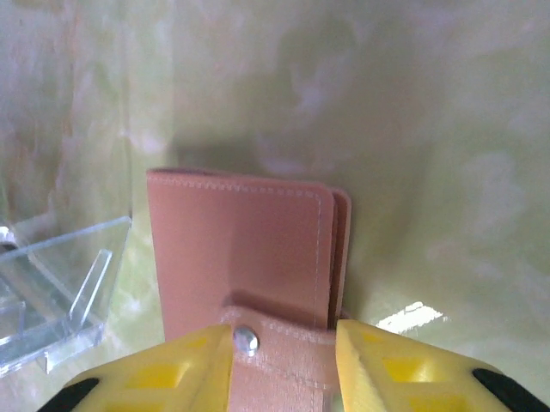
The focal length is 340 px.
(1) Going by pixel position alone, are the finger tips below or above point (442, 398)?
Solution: above
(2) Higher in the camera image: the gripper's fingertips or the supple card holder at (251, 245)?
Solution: the supple card holder at (251, 245)
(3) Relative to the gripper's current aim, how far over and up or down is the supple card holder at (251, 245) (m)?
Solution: 0.010 metres to the left, 0.016 metres up
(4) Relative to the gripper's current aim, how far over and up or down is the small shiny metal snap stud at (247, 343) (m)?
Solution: 0.012 metres to the left, 0.017 metres down
